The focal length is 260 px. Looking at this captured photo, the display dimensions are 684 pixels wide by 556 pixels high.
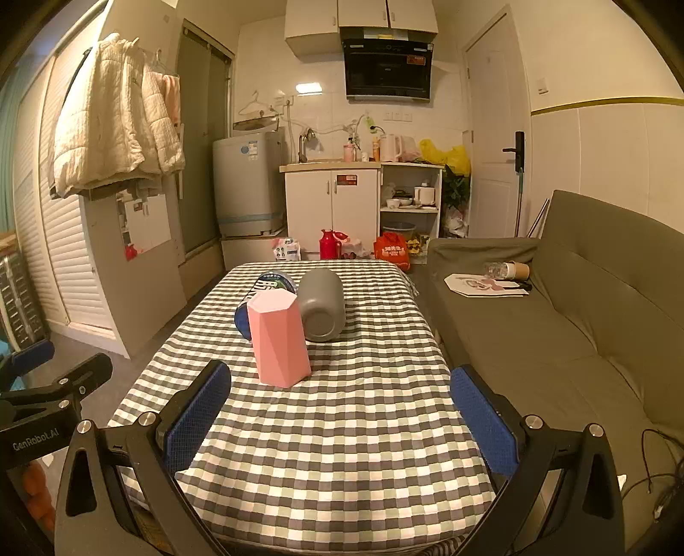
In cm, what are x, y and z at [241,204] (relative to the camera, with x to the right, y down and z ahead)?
(-77.3, -63.2, 184.0)

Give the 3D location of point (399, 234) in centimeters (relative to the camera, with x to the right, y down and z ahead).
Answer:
(42.0, -39.8, 191.1)

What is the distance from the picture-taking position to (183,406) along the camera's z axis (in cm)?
6.7

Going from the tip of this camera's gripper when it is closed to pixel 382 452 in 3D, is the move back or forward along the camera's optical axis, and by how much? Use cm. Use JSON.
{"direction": "forward", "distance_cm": 6.6}

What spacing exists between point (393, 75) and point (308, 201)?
1.34 m

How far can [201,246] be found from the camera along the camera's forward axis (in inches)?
69.11

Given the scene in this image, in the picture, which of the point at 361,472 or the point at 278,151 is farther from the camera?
the point at 278,151

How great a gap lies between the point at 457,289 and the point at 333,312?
0.74 metres

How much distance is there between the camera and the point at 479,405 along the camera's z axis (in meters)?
0.08

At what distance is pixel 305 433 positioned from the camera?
0.21 metres

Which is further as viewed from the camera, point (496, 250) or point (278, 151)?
point (278, 151)

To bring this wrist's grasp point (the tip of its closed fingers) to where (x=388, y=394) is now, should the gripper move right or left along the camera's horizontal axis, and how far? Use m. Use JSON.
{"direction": "right", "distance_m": 0.047}

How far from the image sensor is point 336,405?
24.9 cm

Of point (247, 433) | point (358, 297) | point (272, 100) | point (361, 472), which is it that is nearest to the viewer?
point (361, 472)

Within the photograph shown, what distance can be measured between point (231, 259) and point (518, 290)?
2001mm

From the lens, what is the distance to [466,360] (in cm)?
66.0

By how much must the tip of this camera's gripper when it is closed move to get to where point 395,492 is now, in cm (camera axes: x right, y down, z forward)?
(4.0, 12.5, 2.9)

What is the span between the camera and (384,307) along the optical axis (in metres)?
0.43

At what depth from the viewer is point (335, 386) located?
0.897ft

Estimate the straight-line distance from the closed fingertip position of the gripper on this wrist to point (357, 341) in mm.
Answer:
219

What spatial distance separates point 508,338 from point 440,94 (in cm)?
222.2

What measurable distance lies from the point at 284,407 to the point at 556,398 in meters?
0.60

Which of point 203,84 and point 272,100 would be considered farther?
point 272,100

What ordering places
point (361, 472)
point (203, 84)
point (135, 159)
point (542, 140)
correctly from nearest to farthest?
1. point (361, 472)
2. point (135, 159)
3. point (542, 140)
4. point (203, 84)

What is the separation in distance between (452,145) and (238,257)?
2094mm

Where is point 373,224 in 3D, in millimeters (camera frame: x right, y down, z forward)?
(234, -475, 1939)

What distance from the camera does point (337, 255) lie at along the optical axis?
1.71 m
